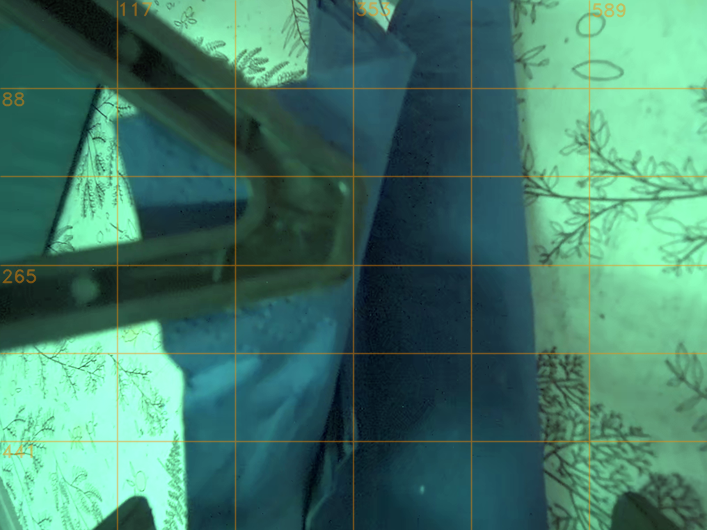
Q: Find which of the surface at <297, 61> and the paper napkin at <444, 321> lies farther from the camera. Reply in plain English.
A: Of the pair the surface at <297, 61> and the paper napkin at <444, 321>, the one farther out is the surface at <297, 61>.
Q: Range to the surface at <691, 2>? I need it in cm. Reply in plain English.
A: The camera sees the surface at <691, 2> at a depth of 9.6 cm.
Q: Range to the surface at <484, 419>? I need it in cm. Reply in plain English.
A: The camera is separated from the surface at <484, 419> by 11.2 cm.
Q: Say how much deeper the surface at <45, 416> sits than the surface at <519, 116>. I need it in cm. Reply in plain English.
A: The distance from the camera to the surface at <45, 416> exceeds that to the surface at <519, 116> by 15.8 cm.
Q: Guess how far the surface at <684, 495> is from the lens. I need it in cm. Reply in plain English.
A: Relative to the camera, the surface at <684, 495> sits at a depth of 8.9 cm.
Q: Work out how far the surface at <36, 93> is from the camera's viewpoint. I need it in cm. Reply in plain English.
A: The surface at <36, 93> is at a depth of 24.9 cm.
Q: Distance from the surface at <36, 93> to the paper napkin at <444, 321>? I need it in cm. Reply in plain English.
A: Going straight from the paper napkin at <444, 321> to the surface at <36, 93> covers 24.4 cm.
